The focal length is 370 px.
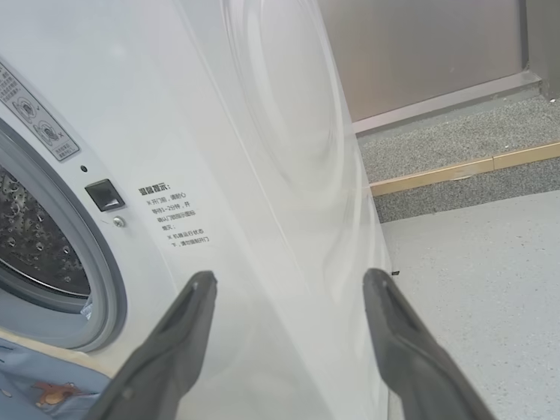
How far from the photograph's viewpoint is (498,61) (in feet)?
3.320

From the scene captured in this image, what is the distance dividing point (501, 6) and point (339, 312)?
3.247 ft

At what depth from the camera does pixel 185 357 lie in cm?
8.0

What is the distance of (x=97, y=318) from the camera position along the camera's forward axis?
36.3 centimetres

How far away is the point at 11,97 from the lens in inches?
9.52

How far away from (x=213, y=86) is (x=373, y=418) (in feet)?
1.368

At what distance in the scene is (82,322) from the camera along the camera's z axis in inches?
16.94

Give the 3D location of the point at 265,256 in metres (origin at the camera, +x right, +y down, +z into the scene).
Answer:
(-0.011, 0.033, 0.261)

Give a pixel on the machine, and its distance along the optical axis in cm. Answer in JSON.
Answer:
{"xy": [263, 108], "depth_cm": 29.7}

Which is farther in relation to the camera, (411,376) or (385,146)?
(385,146)

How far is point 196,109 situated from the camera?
21.7 centimetres

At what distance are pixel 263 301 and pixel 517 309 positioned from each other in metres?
0.545

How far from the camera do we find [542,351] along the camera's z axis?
52.9cm

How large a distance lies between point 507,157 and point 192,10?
2.627 feet

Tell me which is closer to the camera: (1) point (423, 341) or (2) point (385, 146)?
(1) point (423, 341)

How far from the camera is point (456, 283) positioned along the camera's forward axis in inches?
27.39

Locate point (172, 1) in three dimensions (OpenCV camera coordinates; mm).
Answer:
(-60, -116, 211)
